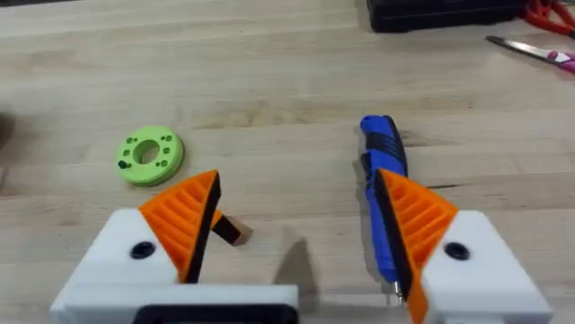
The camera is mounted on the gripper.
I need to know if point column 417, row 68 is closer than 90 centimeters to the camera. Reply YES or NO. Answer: YES
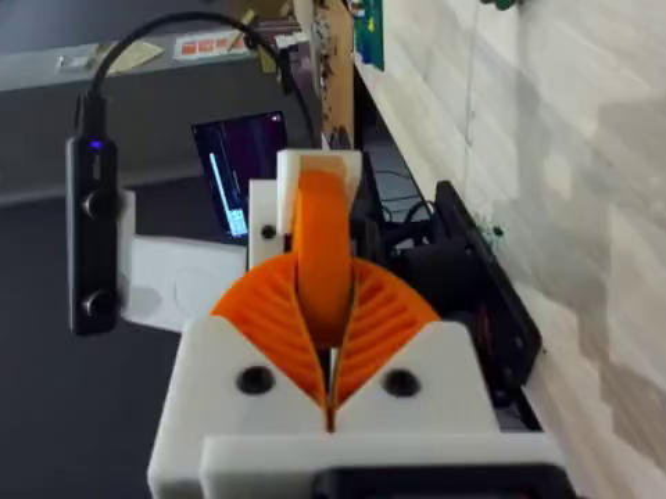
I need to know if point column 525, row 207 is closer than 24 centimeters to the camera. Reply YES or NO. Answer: NO
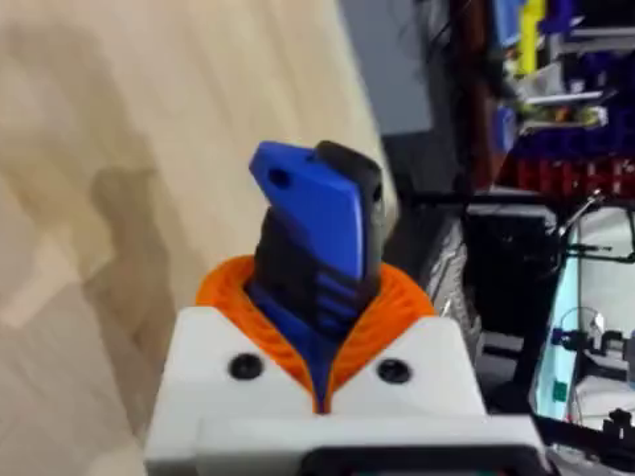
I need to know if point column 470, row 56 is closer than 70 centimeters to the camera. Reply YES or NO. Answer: NO
